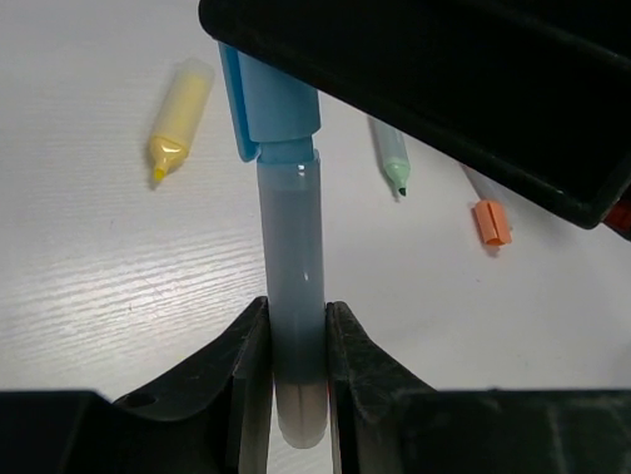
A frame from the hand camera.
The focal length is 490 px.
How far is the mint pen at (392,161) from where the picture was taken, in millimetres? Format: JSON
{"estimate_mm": 394}
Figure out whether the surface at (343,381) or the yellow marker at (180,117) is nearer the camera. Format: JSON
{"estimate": "surface at (343,381)"}
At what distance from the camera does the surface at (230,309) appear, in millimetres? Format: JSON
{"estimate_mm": 274}
